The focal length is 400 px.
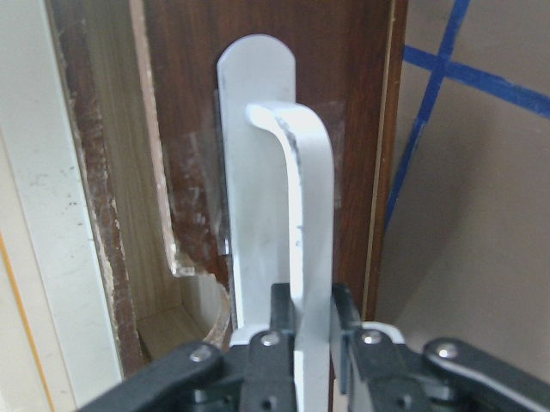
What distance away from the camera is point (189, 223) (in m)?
0.144

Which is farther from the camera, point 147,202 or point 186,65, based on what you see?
point 147,202

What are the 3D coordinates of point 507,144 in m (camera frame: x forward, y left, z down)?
(0.221, -0.125, -0.033)

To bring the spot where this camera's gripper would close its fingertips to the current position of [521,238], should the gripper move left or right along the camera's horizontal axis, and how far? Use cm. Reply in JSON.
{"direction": "right", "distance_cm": 12.4}

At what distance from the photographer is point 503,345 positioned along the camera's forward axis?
251 millimetres

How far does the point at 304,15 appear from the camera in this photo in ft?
0.481

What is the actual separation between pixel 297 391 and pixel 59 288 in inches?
5.45

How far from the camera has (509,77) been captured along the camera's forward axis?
21.3cm

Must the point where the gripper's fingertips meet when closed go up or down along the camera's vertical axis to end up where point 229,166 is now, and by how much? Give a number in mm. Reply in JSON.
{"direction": "up", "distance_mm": 52}

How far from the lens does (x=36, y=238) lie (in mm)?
196

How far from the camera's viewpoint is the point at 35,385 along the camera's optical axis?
0.221 meters

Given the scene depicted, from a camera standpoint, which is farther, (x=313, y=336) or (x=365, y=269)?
(x=365, y=269)

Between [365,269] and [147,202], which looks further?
[365,269]

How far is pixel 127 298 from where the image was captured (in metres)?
0.223

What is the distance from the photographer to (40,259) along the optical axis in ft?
0.659

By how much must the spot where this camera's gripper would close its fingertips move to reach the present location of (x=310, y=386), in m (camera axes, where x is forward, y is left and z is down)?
(-0.006, 0.000, 0.031)

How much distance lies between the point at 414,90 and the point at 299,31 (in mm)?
147

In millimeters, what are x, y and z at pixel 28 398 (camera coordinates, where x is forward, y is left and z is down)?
(221, 140, 108)

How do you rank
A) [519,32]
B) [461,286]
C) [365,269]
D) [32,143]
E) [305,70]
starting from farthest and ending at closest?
[365,269] > [461,286] > [519,32] > [32,143] > [305,70]

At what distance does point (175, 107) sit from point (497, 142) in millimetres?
183

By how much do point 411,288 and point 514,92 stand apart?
0.161 meters

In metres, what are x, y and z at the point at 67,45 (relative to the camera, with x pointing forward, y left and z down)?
(0.172, 0.092, -0.068)

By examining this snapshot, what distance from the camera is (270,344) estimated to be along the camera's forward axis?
0.353 ft

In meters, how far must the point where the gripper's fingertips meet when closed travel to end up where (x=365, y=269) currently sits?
0.171

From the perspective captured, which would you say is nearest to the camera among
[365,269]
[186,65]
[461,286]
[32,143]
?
[186,65]

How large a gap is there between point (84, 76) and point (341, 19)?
0.376ft

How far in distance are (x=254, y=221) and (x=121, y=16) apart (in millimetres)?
112
